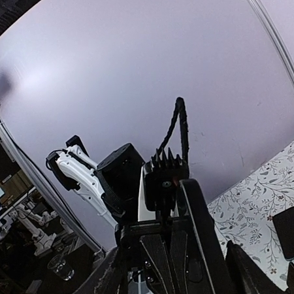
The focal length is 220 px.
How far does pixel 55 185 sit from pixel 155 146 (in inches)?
15.64

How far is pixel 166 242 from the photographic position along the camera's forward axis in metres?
0.187

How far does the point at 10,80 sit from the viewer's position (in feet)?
2.220

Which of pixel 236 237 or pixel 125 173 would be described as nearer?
pixel 125 173

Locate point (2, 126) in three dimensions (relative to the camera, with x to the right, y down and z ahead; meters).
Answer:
(-0.534, -0.071, 0.700)

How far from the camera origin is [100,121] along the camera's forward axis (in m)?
0.728

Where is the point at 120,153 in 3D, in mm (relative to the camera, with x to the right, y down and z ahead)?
(-31, 7, 264)

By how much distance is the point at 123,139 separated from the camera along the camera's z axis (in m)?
0.745

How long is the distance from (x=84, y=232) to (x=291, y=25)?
107.2 cm

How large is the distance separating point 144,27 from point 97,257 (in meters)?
0.886

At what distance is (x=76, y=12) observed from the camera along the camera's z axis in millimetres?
634

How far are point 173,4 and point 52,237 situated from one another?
1432mm

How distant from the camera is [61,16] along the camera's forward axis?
634mm

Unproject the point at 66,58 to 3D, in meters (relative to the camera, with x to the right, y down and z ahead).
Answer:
(-0.275, -0.291, 0.673)

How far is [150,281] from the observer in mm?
182

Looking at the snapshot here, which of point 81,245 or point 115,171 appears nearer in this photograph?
point 115,171

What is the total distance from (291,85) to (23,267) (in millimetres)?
4323

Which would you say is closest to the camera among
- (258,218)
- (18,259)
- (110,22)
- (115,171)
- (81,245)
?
(115,171)

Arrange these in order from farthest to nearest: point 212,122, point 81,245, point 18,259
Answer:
point 18,259 → point 81,245 → point 212,122

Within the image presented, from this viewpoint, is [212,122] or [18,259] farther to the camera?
[18,259]

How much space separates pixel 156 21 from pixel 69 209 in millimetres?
735

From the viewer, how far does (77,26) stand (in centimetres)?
64.7

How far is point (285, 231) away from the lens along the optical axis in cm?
41.9
